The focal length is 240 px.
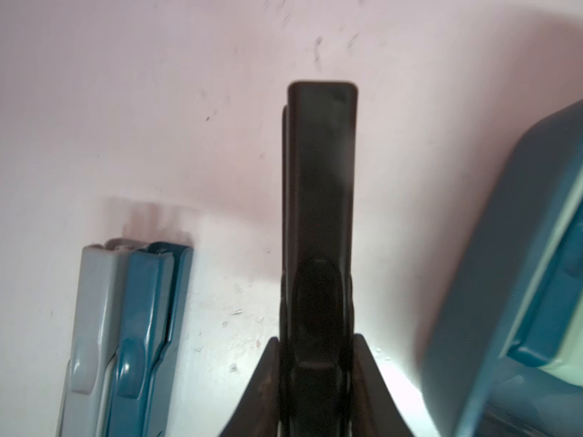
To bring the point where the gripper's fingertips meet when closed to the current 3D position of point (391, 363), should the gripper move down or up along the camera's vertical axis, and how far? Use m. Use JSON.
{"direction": "down", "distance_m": 0.051}

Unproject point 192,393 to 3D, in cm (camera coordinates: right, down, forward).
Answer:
(-7.2, 12.0, 18.5)

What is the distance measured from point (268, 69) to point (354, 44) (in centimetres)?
6.4

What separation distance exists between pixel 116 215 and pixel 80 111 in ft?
0.242

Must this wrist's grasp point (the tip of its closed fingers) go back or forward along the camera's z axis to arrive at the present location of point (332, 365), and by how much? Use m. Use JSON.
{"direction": "back", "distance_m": 0.023}

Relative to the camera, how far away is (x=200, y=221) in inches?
7.13

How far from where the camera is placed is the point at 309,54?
175mm

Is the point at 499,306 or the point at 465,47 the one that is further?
the point at 465,47

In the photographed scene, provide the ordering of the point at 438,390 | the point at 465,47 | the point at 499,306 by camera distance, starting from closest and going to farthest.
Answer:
the point at 499,306
the point at 438,390
the point at 465,47

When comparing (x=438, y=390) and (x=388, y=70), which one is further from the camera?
(x=388, y=70)

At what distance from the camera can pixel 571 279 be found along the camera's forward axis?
140 mm

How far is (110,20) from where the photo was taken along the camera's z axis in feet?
0.595

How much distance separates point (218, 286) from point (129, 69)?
0.521 ft

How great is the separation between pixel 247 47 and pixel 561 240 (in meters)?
0.239

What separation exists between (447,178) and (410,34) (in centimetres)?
10.2

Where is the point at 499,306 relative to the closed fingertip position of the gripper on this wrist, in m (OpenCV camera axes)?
(0.099, -0.008, 0.022)

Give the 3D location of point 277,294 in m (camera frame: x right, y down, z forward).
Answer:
(-0.009, 0.052, 0.180)

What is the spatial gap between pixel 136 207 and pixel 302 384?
166mm

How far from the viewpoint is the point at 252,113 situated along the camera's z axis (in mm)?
178

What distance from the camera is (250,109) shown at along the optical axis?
0.583 feet

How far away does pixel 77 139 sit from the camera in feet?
0.600

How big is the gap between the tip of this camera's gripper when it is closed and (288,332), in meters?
0.027

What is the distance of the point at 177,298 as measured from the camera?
0.168 m

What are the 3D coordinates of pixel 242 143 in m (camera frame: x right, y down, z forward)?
(-0.034, -0.051, 0.178)

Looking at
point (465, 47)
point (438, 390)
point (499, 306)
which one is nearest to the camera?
point (499, 306)

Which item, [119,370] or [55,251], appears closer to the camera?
[119,370]

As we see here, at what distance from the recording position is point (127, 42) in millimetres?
181
